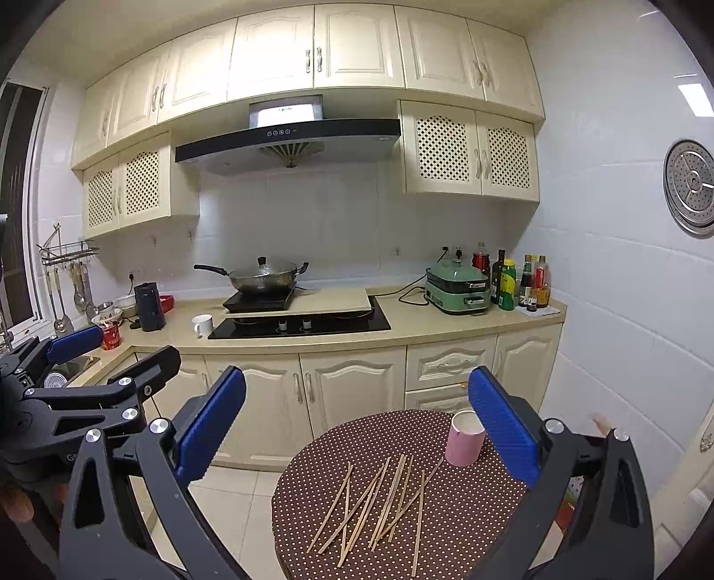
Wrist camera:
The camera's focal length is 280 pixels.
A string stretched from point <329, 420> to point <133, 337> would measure 100.7 centimetres.
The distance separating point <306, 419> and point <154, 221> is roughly 123.5 centimetres.
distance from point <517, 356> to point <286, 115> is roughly 141.2 centimetres
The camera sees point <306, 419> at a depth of 105.0 centimetres.
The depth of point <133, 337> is 98.1 centimetres.
